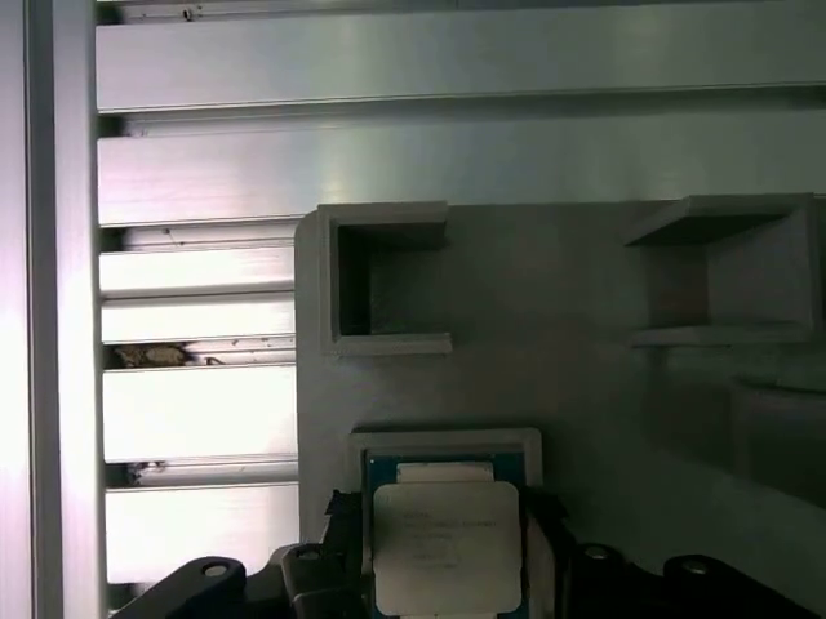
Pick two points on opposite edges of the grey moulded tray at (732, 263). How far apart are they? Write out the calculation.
Actual size ≈ 3.9 cm
Edge pixels: (723, 196), (726, 345)
Size in pixels = √((726 - 723)² + (345 - 196)²) = 149 px
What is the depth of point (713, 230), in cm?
14.7
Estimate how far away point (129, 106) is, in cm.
17.4
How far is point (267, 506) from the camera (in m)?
0.169
